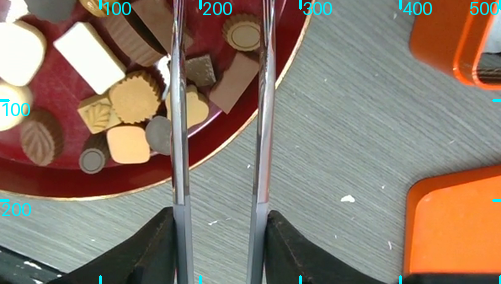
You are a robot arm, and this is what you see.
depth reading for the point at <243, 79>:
8.3 in
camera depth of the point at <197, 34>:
8.5 in
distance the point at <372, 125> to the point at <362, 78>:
1.4 in
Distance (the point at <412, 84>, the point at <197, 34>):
5.6 in
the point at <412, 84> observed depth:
9.7 in
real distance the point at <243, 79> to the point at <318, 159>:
3.6 in
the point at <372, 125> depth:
10.1 in
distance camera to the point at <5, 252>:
11.1 in
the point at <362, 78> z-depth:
9.6 in
